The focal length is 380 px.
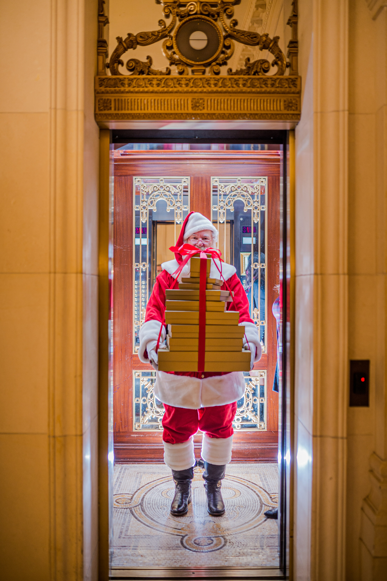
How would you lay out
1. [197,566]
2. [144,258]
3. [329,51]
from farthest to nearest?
[144,258], [197,566], [329,51]

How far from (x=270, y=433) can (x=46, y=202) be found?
240 cm

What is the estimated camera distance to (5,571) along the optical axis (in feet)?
4.96

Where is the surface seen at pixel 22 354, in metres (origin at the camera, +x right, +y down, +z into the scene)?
(-0.67, 0.25, 1.51)

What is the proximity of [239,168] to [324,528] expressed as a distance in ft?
7.79

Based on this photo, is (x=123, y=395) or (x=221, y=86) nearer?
(x=221, y=86)

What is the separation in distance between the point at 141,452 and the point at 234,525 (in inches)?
41.6

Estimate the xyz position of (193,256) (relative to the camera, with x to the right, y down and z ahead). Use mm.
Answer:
(0, -166, 1893)

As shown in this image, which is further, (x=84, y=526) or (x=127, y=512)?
(x=127, y=512)

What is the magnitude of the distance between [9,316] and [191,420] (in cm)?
117

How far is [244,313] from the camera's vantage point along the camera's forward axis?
217cm

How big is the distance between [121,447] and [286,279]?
205cm

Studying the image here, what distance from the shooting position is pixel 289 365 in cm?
175

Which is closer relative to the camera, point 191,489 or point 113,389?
point 191,489

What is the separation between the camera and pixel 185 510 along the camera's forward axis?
228cm

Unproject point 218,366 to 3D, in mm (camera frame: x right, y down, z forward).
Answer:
(108, 330, 1661)

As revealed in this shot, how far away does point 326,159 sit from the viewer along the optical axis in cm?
149

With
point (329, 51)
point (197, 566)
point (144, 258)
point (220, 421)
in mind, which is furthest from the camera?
point (144, 258)

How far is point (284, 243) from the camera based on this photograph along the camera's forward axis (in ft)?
5.93

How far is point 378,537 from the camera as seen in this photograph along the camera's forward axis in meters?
1.41

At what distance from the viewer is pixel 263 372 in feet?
9.89

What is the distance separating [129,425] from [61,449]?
1.60 meters

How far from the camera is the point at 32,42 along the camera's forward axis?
149 cm
